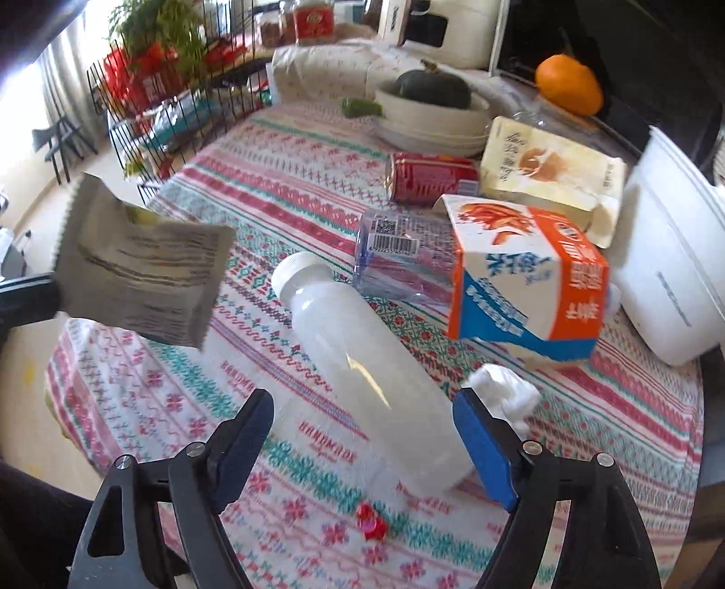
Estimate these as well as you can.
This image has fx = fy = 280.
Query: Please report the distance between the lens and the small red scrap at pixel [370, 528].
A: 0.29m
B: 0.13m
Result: B
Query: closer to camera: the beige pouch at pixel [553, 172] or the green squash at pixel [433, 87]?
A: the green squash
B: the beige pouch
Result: B
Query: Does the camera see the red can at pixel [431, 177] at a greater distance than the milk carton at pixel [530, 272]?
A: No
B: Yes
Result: B
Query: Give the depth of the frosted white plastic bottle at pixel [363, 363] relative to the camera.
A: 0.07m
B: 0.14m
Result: B
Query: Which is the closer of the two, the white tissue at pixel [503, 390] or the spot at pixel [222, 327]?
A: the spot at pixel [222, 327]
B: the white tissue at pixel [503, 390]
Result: B
